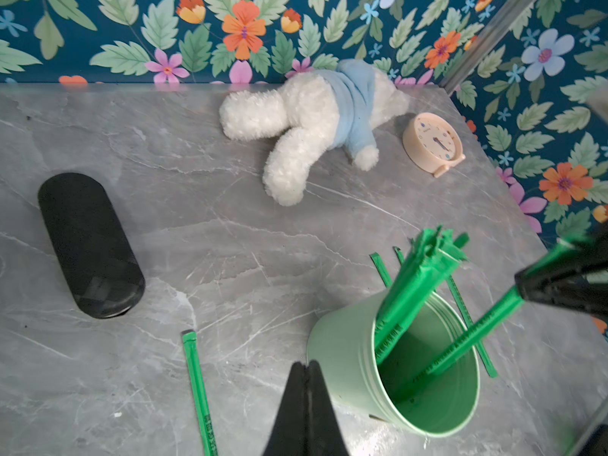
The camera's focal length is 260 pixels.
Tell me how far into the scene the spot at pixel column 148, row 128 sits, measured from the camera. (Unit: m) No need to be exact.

Approximately 0.38m.

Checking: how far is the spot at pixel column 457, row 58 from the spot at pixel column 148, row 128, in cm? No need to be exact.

Approximately 75cm.

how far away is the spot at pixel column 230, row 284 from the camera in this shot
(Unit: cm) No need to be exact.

Approximately 33cm.

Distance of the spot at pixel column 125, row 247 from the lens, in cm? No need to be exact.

Approximately 28cm.

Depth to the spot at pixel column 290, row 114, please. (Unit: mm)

Approximately 385mm.

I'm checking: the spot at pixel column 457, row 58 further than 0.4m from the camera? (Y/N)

Y.

